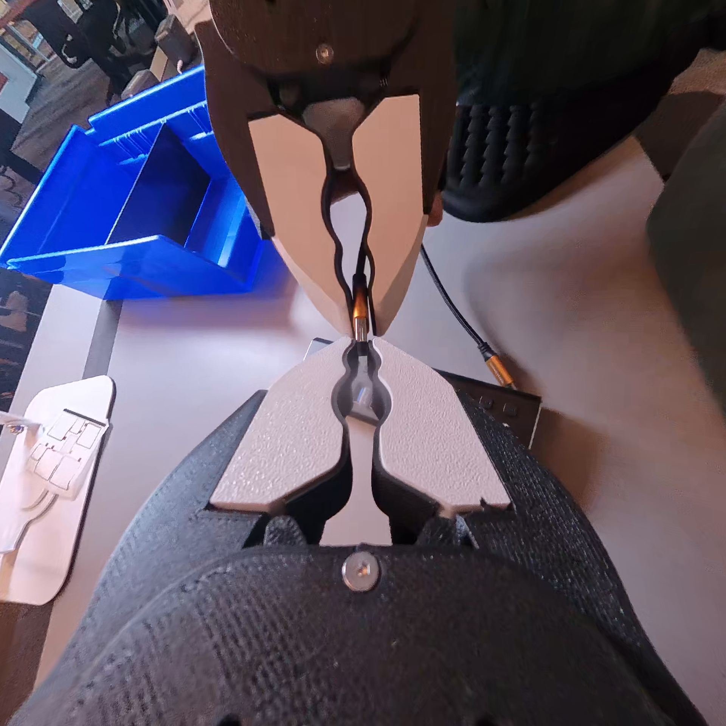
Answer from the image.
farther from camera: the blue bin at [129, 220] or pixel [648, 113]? The blue bin at [129, 220] is further.
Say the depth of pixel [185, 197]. I'd say 39cm.
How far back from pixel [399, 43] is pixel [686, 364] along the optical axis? Roughly 7cm farther from the camera.
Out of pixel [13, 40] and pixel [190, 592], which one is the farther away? Looks like pixel [13, 40].
